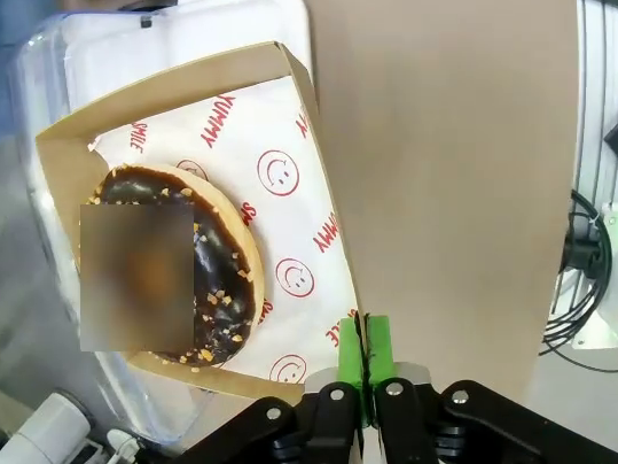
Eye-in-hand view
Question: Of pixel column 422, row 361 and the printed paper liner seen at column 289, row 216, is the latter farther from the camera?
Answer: No.

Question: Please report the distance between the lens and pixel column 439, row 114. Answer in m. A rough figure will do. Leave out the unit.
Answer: 0.36

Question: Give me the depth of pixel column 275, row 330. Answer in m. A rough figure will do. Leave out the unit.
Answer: 0.19

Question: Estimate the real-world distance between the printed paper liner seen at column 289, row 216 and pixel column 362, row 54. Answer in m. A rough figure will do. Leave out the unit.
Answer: 0.25

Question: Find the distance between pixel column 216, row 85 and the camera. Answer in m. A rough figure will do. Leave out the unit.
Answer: 0.15

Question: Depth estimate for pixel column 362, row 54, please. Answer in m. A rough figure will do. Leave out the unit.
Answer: 0.36

